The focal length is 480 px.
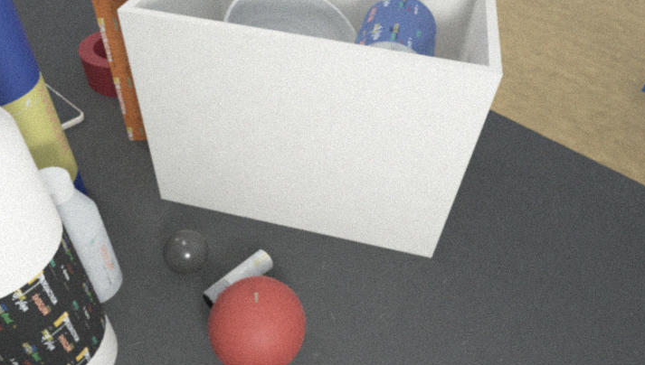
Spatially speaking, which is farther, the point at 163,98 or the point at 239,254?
the point at 239,254

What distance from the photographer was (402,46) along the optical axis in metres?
0.385

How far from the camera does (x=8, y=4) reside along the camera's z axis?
0.366 metres

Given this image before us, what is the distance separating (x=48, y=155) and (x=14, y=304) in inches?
8.17

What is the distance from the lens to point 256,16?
0.491m

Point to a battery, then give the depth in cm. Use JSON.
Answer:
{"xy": [244, 270], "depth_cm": 45.1}

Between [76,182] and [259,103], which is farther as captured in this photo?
[76,182]

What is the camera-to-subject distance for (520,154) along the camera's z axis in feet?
2.085

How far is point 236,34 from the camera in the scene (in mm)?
373

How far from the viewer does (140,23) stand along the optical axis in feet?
1.260

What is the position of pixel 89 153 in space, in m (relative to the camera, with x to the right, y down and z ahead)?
(-0.283, -0.036, 0.578)

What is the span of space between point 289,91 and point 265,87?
0.021 meters

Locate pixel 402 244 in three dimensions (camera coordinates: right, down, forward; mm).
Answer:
(82, 64, 500)

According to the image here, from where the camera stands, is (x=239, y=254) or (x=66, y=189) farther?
(x=239, y=254)

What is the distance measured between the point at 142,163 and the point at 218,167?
0.145m

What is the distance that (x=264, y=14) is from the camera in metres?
0.496

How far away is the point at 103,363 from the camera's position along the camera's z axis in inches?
15.00

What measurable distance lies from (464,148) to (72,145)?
0.463 meters
